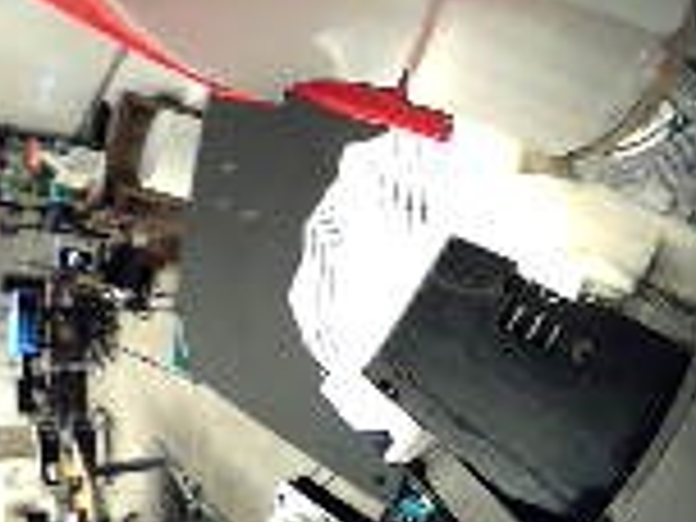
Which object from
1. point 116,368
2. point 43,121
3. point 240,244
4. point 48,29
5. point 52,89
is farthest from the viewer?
point 116,368

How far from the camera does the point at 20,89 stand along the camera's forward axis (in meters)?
1.029

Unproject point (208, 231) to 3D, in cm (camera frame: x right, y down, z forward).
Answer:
(-24.8, -5.9, 59.7)

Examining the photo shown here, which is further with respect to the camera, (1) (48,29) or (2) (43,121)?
(2) (43,121)

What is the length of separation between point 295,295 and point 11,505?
671.0cm

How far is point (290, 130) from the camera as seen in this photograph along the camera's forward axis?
0.481m

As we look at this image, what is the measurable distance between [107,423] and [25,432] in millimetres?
1653

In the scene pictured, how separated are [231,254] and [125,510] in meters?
4.203

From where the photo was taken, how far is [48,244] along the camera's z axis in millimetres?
4172

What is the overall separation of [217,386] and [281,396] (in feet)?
0.532

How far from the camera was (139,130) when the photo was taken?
1.169 m

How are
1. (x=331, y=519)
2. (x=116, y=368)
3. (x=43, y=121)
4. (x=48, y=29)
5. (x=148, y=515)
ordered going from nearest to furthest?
(x=331, y=519) → (x=48, y=29) → (x=43, y=121) → (x=148, y=515) → (x=116, y=368)

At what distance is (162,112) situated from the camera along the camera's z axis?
110.1 centimetres

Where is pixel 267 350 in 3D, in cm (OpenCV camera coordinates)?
(-10.4, 11.8, 44.3)

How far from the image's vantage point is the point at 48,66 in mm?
942

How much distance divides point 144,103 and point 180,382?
1849 millimetres

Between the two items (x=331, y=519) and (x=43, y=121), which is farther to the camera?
(x=43, y=121)

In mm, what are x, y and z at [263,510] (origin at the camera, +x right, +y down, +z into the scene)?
(-374, 1240, 1422)

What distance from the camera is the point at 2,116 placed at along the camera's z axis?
1.201 metres

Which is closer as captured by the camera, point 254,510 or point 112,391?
point 254,510

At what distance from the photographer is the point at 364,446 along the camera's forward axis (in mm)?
327

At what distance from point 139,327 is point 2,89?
2.450 m

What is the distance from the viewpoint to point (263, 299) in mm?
465
